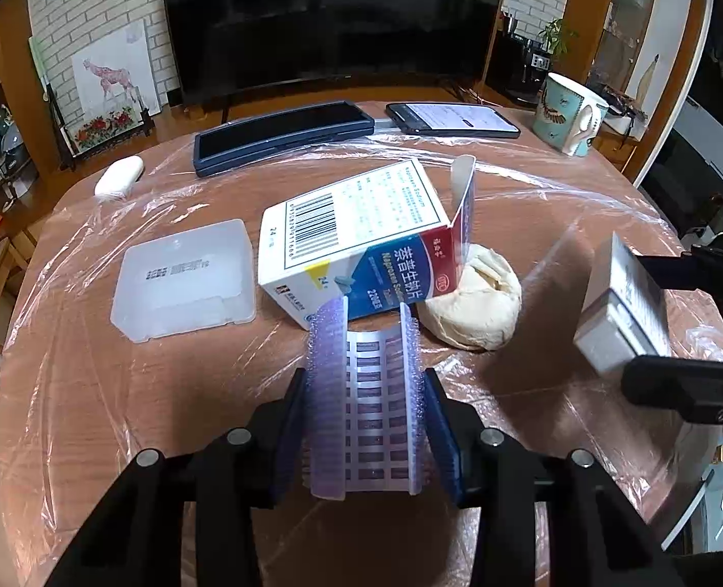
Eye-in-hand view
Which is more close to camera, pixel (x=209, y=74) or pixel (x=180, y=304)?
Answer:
pixel (x=180, y=304)
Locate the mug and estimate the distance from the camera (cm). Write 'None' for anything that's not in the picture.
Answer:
(x=571, y=113), 25 cm
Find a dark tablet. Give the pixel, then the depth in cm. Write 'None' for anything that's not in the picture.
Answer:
(x=285, y=134), 23 cm
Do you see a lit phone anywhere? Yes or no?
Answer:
Yes
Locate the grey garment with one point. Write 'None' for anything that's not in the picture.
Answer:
None
